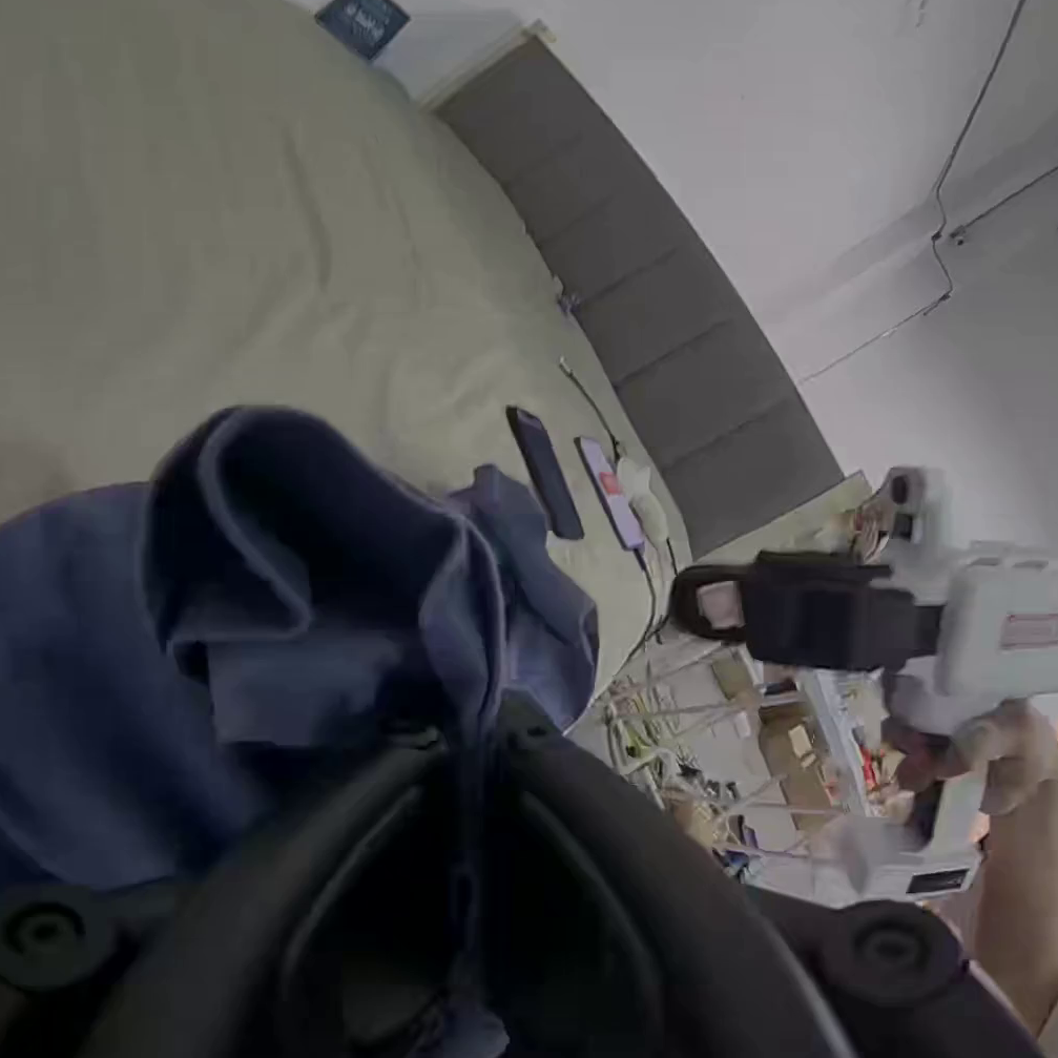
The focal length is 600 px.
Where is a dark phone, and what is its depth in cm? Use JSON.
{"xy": [529, 432], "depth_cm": 62.6}
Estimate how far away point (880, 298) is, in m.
4.858
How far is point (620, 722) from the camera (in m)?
1.592
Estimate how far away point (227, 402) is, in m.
0.275
